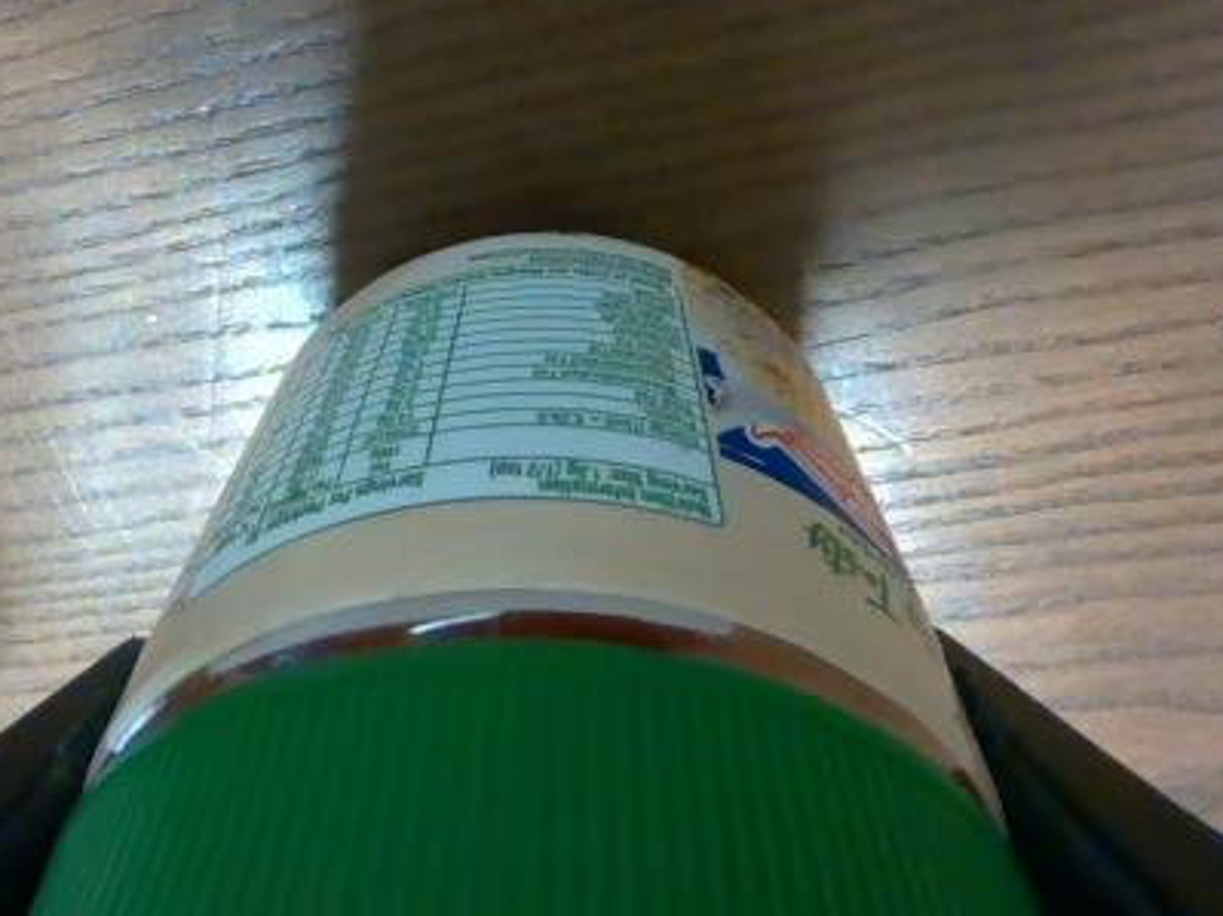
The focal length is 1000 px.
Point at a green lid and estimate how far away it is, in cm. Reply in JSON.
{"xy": [473, 776], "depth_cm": 5.5}
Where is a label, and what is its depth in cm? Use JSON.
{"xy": [547, 430], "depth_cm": 7.7}
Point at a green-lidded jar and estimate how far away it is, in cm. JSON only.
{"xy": [541, 681], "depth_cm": 5.9}
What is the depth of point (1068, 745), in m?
0.070
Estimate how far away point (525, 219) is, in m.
0.120
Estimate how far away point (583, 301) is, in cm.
9.5
